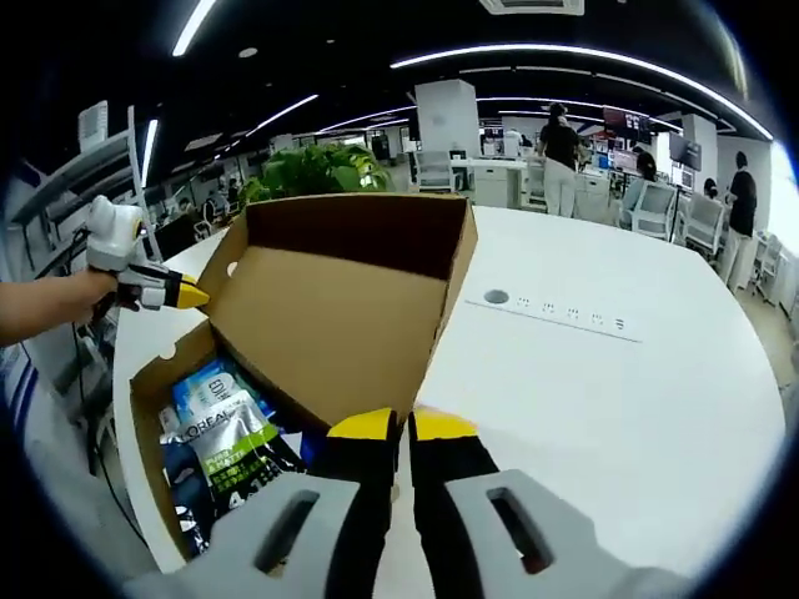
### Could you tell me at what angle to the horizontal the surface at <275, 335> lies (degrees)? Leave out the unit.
32

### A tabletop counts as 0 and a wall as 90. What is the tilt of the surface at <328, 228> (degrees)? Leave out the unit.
82

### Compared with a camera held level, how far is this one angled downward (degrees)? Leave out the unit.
33

